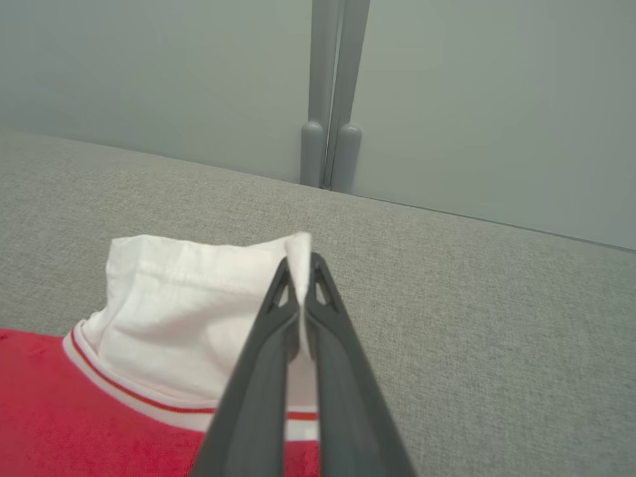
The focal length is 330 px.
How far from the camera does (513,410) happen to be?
0.181m

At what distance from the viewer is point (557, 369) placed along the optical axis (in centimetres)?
20.0

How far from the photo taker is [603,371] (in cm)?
20.3

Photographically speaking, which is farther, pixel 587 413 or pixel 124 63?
pixel 124 63

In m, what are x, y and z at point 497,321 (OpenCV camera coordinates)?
(0.113, 0.053, 0.215)

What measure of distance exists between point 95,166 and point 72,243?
3.82 inches

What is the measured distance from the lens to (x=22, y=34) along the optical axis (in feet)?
1.538

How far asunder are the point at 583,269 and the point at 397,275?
0.482 ft

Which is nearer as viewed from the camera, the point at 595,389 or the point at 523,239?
the point at 595,389

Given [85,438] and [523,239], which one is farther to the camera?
[523,239]

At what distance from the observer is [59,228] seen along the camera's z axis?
0.223 meters

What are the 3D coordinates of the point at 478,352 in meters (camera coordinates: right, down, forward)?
(0.094, 0.067, 0.200)

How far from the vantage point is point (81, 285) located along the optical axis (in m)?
0.195

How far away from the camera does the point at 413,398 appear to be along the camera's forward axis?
178 mm

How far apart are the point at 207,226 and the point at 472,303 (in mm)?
192

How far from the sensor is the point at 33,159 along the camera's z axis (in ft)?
0.902

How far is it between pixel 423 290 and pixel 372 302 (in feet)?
0.123

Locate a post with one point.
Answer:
(329,87)
